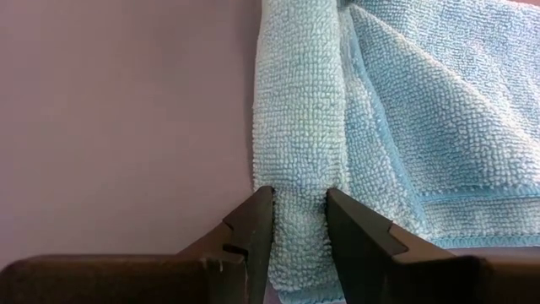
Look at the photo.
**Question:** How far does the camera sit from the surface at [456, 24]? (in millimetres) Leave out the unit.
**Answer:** 150

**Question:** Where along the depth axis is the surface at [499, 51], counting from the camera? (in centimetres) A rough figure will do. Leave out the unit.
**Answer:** 15

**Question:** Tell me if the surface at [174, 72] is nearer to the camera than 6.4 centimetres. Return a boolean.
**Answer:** false

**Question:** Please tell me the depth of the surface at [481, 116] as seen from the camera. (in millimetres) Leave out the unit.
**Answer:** 114

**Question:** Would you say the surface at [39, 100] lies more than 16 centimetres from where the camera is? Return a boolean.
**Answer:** false

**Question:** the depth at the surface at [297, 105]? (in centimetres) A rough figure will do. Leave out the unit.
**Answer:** 11

